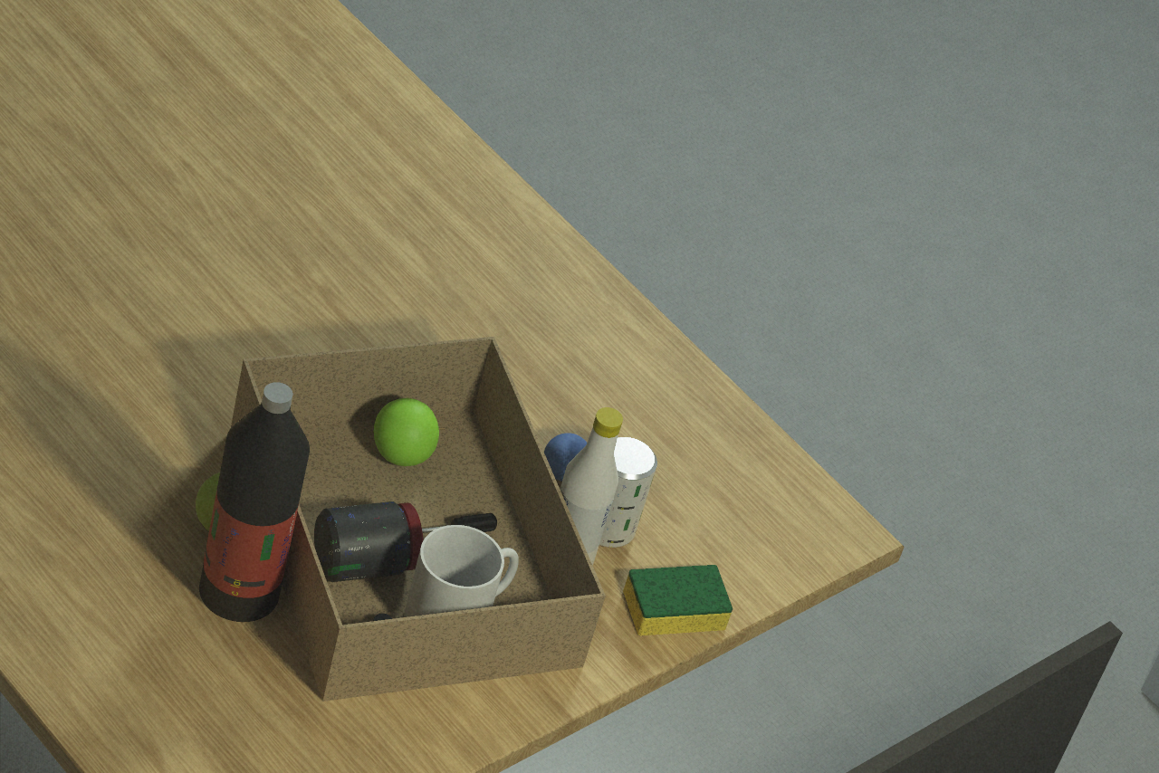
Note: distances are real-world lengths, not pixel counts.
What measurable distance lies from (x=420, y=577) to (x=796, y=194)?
83.64 inches

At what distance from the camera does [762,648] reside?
470.9 cm

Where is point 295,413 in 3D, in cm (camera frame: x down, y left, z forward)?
(3.1, 32.6, 370.9)

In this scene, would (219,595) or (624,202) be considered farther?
(624,202)

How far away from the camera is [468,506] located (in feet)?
12.12

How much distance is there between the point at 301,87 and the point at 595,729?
101.6 centimetres

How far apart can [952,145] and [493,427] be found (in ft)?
6.87

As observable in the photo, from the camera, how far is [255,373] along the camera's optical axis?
3.64 meters

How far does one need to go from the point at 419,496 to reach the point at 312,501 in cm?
12.5

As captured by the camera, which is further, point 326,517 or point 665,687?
point 665,687

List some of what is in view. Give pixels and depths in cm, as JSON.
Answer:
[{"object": "mug", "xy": [458, 571], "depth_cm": 356.1}, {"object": "screwdriver", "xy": [473, 521], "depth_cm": 365.0}]

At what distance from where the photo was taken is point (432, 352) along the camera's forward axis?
12.171ft

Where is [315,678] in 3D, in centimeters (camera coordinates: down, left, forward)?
(31.3, 28.3, 346.8)

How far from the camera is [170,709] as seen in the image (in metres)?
3.40

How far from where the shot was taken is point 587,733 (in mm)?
4527

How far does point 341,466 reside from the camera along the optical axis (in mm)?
3698

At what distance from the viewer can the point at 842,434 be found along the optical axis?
5.07m

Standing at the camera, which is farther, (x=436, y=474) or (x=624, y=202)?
(x=624, y=202)
